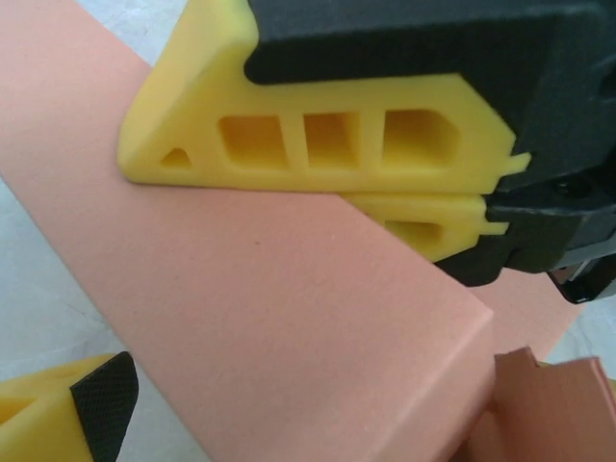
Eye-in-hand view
* **the spot at pixel (615,299)/the spot at pixel (169,73) closer to camera:** spot at pixel (169,73)
* **the spot at pixel (45,105) z-depth (millimetres):** 82
* **estimated depth of the spot at pixel (447,145) (millimetres):** 53
* **lens-to-spot at pixel (111,243) distance (millimetres):** 63
* **dist the spot at pixel (41,345) to the spot at pixel (111,243) (millimetres):** 126
* **the spot at pixel (328,307) depth from viewpoint (millimetres):** 53
* **the spot at pixel (41,345) range from camera (millimetres):** 154
